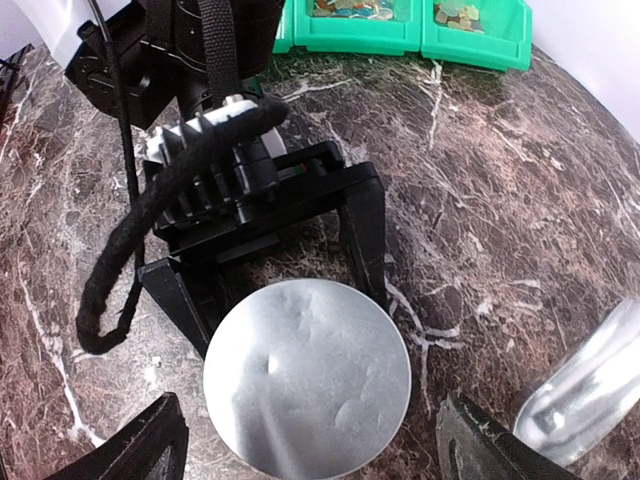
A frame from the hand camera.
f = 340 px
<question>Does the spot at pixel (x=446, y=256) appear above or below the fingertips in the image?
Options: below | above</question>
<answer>above</answer>
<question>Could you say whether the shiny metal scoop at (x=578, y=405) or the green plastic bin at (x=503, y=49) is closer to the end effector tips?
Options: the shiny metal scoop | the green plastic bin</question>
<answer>the shiny metal scoop</answer>
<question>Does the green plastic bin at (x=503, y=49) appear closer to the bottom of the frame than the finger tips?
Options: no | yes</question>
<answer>no</answer>
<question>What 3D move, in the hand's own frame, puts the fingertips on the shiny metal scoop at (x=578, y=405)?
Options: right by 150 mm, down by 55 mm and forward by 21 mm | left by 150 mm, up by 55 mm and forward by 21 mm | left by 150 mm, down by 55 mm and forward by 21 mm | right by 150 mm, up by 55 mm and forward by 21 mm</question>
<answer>right by 150 mm, down by 55 mm and forward by 21 mm</answer>
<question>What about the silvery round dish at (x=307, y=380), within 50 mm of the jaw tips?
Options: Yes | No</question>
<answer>Yes</answer>
